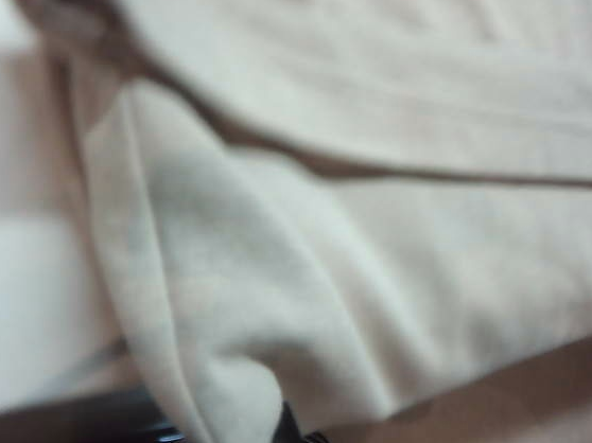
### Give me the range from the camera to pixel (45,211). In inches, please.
I'd say 4.2 inches.

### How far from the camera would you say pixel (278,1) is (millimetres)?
136 millimetres or so.

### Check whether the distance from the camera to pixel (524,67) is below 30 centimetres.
yep

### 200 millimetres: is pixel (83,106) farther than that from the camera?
nope

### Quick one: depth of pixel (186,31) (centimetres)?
Roughly 11.7 centimetres from the viewpoint.

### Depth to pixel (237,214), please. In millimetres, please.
Around 115 millimetres.

